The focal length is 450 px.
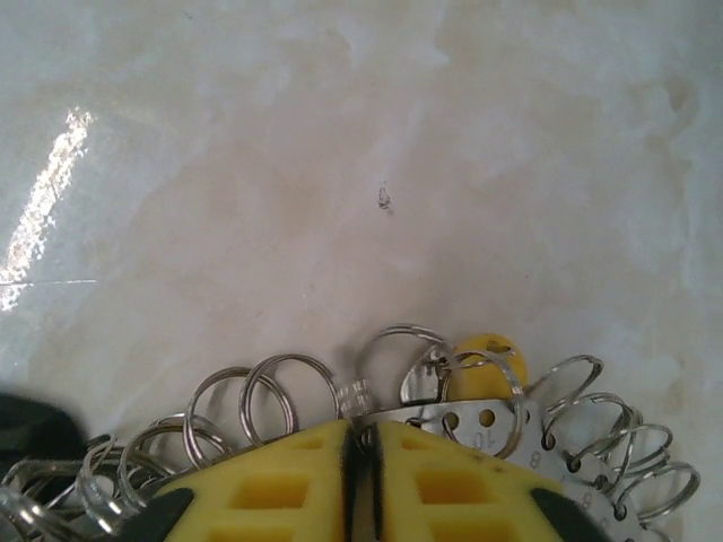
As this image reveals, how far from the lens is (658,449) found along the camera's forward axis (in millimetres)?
123

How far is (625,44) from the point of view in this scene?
0.458 ft

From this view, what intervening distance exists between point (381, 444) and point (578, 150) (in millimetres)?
103

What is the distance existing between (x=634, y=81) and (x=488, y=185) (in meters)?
0.067

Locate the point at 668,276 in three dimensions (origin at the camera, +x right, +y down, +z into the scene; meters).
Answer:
(0.092, 0.000, 0.132)

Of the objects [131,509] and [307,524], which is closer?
[307,524]

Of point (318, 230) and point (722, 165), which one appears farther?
point (722, 165)

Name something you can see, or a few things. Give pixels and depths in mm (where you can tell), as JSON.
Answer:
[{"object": "silvery coiled-wire keyring", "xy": [508, 427]}, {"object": "yellow-tagged key", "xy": [488, 351], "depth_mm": 107}]

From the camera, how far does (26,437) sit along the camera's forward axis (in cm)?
8.2

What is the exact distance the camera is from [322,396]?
101 millimetres

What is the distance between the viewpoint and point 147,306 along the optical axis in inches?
3.67

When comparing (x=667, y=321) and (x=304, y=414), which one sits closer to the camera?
(x=304, y=414)

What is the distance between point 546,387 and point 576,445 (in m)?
0.017

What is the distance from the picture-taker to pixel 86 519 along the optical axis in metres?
0.082

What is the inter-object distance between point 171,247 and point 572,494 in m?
0.114

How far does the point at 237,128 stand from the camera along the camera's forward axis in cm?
10.3

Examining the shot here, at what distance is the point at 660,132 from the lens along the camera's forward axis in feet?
0.455

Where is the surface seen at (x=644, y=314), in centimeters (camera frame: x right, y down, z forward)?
(8.2, 1.1, 12.8)
